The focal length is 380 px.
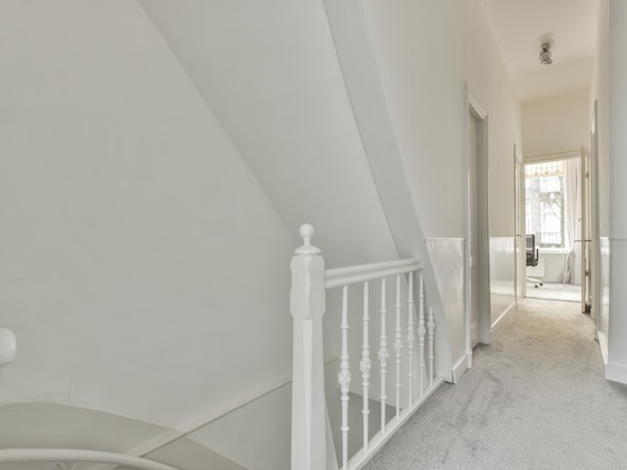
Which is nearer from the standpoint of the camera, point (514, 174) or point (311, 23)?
point (311, 23)

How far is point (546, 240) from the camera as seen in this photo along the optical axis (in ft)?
25.5

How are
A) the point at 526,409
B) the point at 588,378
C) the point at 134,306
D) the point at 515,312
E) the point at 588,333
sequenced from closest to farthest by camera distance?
the point at 134,306, the point at 526,409, the point at 588,378, the point at 588,333, the point at 515,312

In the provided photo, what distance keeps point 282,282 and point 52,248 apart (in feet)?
4.28

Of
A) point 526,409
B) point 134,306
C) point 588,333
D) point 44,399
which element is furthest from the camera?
point 588,333

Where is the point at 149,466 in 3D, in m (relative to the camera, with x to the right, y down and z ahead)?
(-0.69, 0.97, 1.59)

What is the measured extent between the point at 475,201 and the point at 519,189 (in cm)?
214

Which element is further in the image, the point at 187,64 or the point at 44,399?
the point at 187,64

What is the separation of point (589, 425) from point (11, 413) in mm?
2389

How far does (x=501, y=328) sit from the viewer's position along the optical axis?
363 centimetres

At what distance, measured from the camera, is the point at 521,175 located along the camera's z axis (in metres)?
5.09

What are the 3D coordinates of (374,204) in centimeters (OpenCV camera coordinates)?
(31, -15, 191)

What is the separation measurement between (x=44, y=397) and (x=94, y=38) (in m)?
1.36

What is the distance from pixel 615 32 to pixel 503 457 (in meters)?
2.58

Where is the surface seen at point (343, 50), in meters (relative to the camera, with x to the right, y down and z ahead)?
(0.12, -0.74, 1.52)

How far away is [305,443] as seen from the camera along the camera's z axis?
120cm

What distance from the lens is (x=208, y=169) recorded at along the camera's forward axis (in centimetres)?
194

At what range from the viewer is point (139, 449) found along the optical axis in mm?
1614

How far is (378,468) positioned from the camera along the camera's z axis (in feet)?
4.88

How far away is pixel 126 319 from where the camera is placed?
1.59m

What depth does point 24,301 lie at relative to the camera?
4.32 feet

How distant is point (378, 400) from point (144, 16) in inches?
100
